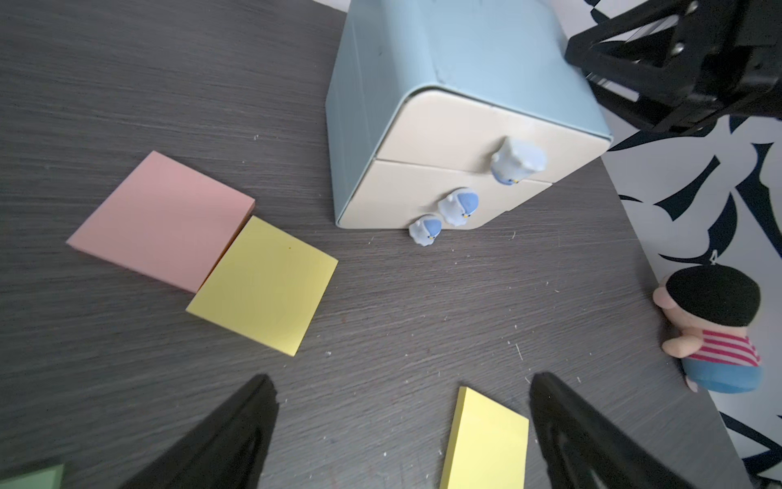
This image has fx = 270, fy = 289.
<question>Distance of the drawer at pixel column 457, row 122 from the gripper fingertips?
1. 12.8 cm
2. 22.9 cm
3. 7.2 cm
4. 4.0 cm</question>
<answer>1</answer>
